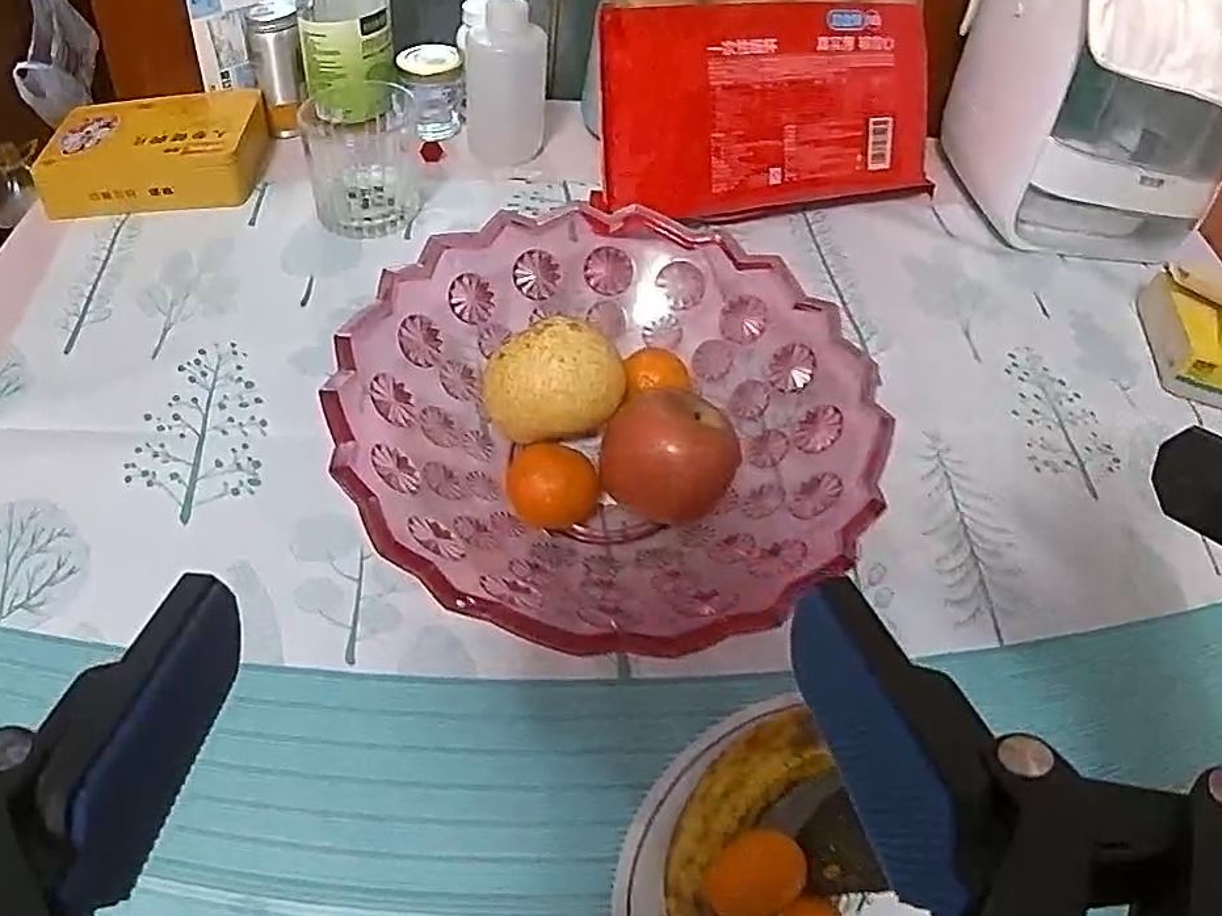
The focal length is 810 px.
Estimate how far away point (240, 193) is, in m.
0.578
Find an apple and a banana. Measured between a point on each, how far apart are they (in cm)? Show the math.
Apple: at (667, 457), depth ≈ 37.3 cm
Banana: at (776, 753), depth ≈ 29.4 cm
Difference in the image plane ≈ 12.3 cm
Depth difference = 37.3 - 29.4 = 7.9 cm
Distance = √(difference in the image plane² + depth difference²) = √(12.3² + 7.9²) = 14.6 cm
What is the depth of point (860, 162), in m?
0.556
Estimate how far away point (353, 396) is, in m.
0.382
